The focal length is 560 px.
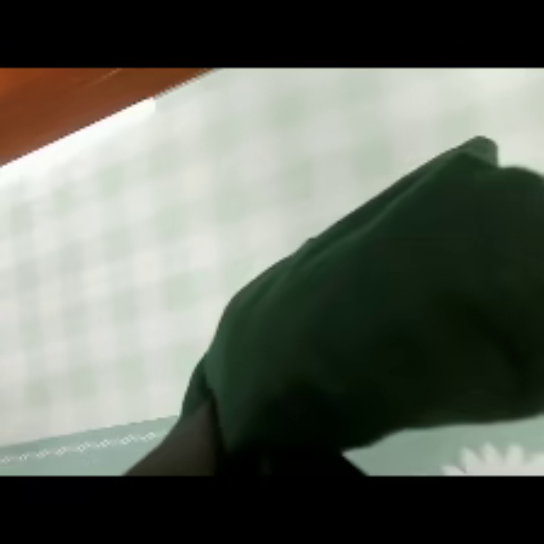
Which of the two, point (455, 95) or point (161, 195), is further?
point (161, 195)

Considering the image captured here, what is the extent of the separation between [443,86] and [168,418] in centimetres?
45.4

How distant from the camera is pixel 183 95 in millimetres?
664

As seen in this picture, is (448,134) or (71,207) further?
(71,207)

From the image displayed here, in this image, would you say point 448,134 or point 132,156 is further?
point 132,156

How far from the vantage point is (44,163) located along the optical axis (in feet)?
2.495

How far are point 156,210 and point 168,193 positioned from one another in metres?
0.026

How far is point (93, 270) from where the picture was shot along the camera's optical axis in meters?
0.712

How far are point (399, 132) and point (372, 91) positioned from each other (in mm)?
53

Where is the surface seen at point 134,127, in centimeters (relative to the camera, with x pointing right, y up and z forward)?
(-12.6, 21.8, 69.4)

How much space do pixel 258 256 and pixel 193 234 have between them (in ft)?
0.293

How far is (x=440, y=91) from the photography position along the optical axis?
53.3cm

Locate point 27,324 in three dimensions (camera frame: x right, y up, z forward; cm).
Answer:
(-28.4, -3.0, 76.0)

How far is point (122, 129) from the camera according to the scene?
70.3 centimetres

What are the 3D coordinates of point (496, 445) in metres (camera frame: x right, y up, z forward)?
(0.231, -0.127, 0.496)

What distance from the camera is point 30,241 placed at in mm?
766

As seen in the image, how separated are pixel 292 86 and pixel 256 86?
44mm

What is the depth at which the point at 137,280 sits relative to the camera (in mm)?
680

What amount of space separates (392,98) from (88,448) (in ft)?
1.760

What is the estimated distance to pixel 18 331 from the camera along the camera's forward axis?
0.767 meters

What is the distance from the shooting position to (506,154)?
1.650ft
